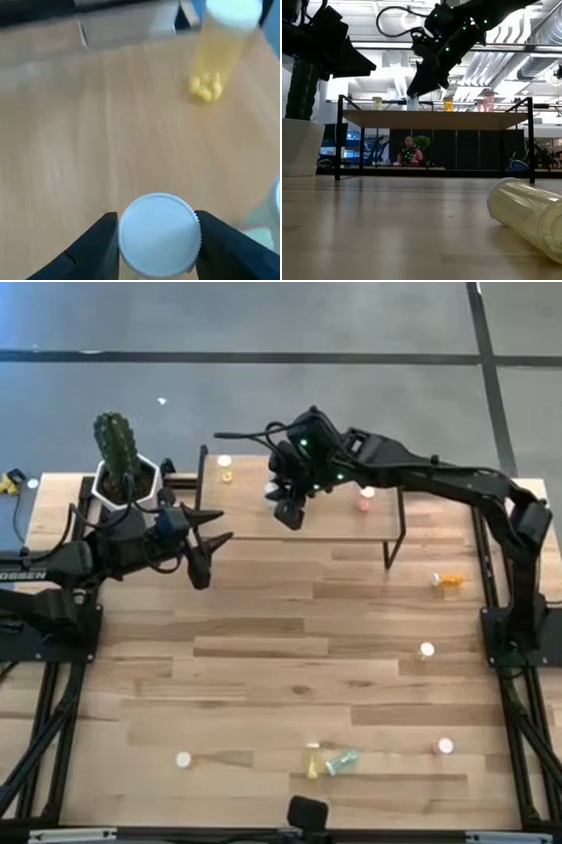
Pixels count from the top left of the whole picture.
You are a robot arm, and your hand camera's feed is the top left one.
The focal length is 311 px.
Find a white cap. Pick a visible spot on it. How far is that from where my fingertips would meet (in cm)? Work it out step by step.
Where the fingertips would meet: at (159, 224), depth: about 10.9 cm
White cap: at (159, 236), depth: about 9.3 cm
Forward = object depth - fingertip depth = 9.3 - 10.9 = -1.6 cm
Right of the fingertips: about -0.2 cm
Down from the fingertips: about 0.1 cm
Total distance = sqrt(forward^2 + right^2 + down^2) = sqrt((-1.6)^2 + (-0.2)^2 + 0.1^2) = 1.6 cm
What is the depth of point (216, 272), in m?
0.081
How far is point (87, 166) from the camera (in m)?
0.175
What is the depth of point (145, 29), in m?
0.345
